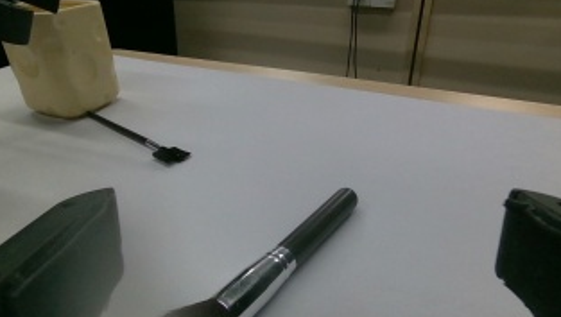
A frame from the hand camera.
1. How far away from the viewer does the spot at pixel (x=504, y=43) sit? Report lengths in cm. Leave out the unit.
135.5
2. Which is further off, the spot at pixel (x=244, y=265) or the spot at pixel (x=52, y=258)?
spot at pixel (x=244, y=265)
3. Which one is more distant from the lens: the spot at pixel (x=22, y=61) or the spot at pixel (x=144, y=231)?
spot at pixel (x=22, y=61)
4. Assess if the spot at pixel (x=357, y=274) is at a larger distance from the camera than the spot at pixel (x=540, y=255). True or false?
true
5. I'm wondering how far the spot at pixel (x=52, y=258) is from the spot at pixel (x=357, y=274). Report lengths in cm. Leave out the unit.
18.5
